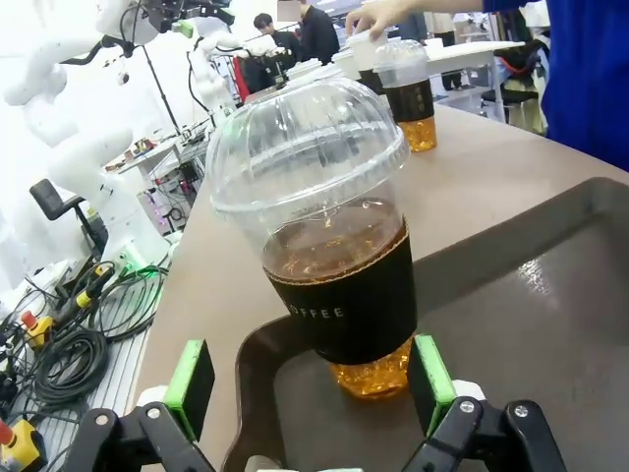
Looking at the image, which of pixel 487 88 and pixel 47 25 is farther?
pixel 487 88

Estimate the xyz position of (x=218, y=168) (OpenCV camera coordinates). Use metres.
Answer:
(-0.039, -0.031, 0.137)

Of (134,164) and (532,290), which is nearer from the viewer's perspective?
(532,290)

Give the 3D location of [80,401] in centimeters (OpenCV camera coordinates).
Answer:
(-41.5, 27.5, 49.0)

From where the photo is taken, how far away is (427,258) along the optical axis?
0.268 m

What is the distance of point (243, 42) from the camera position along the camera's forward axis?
2253 mm

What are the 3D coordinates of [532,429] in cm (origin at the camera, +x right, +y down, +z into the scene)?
(5.9, 5.0, 7.5)

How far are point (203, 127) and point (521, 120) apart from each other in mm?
2522

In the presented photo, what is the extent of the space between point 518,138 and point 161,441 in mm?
582

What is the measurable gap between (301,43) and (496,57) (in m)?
1.675

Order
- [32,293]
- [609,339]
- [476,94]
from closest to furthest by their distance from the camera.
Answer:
[609,339] → [32,293] → [476,94]

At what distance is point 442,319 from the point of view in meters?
0.247

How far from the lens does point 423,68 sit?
46.9 cm

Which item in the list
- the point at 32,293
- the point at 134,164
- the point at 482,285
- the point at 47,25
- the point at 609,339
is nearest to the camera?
the point at 609,339

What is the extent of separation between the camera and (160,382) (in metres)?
0.285

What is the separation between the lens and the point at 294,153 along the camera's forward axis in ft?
0.415

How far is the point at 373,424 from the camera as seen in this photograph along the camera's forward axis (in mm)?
195

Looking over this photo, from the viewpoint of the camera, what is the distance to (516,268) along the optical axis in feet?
0.849

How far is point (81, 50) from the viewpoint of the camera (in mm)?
634

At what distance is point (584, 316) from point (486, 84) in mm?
5127

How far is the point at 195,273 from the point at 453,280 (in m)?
0.315

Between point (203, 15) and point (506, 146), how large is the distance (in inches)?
22.38

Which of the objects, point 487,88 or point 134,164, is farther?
point 487,88
